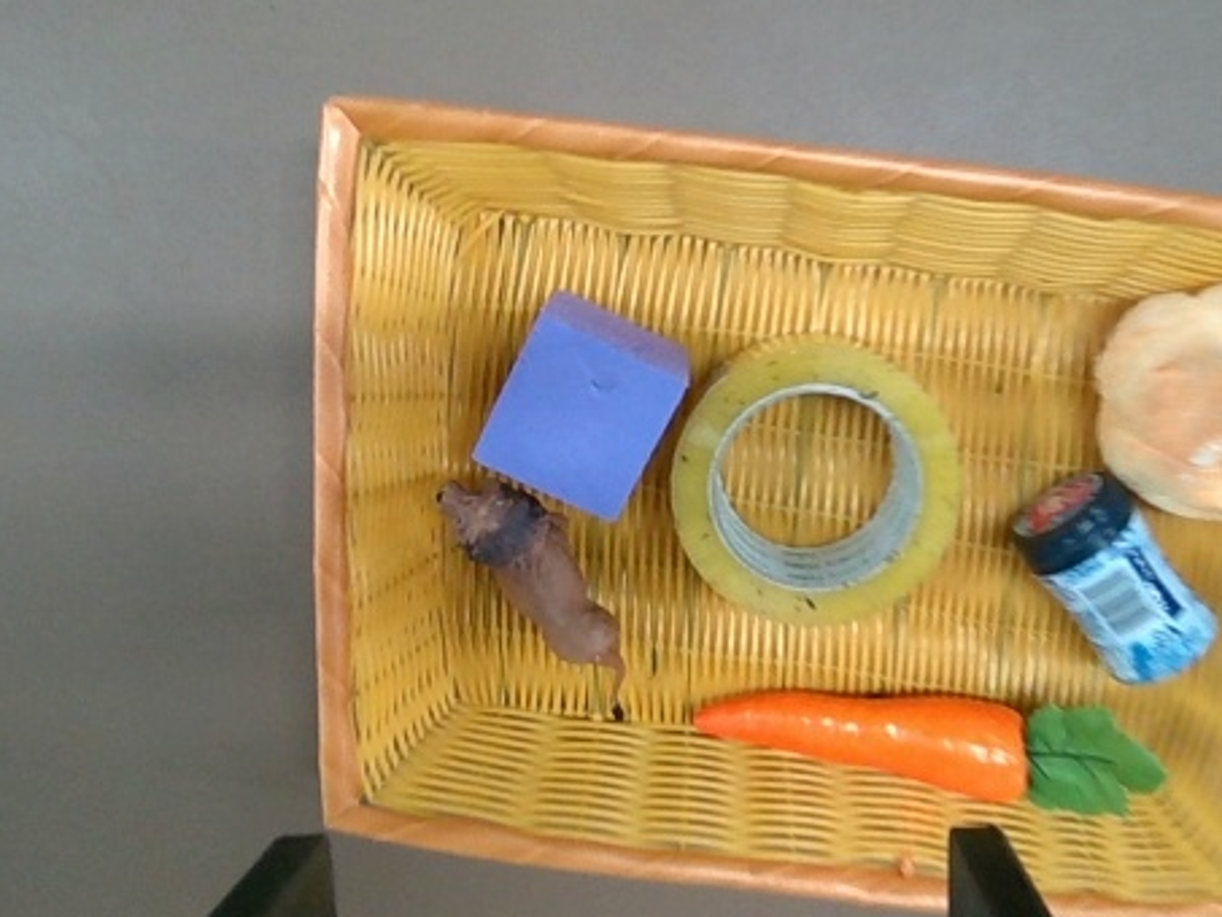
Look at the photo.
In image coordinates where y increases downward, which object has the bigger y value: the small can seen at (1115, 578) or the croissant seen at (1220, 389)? the small can
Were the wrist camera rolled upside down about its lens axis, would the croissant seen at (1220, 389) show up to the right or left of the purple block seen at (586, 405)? left
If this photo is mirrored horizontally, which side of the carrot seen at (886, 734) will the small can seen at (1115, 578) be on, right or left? left
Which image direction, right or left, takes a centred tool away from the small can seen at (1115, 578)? left
